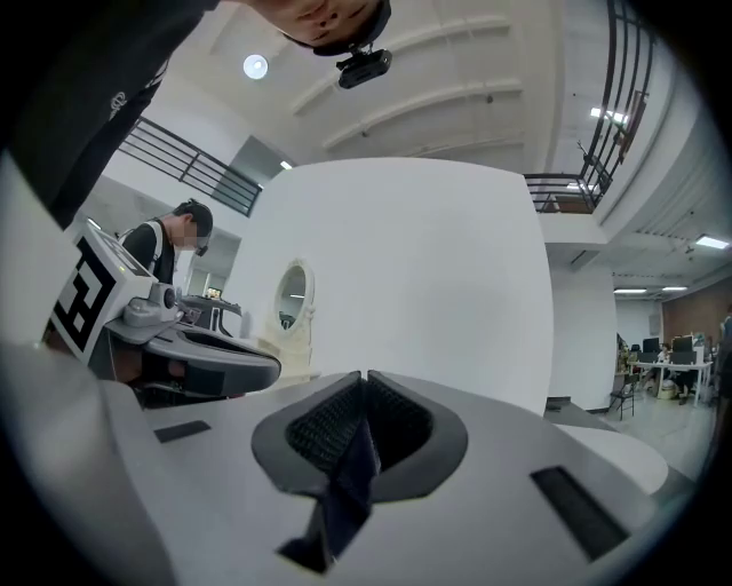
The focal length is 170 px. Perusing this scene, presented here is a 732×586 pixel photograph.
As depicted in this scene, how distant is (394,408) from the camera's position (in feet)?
0.272
